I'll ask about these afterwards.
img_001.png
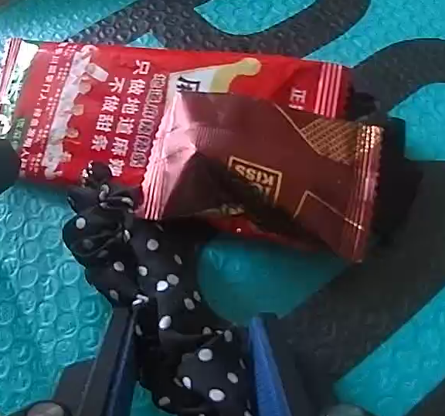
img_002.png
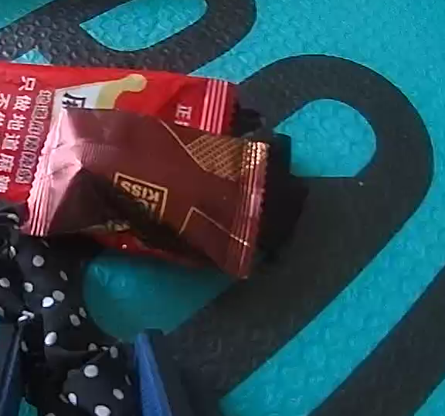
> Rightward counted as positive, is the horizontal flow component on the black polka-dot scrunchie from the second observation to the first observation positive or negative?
positive
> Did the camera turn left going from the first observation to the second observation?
no
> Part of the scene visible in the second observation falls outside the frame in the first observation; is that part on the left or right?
right
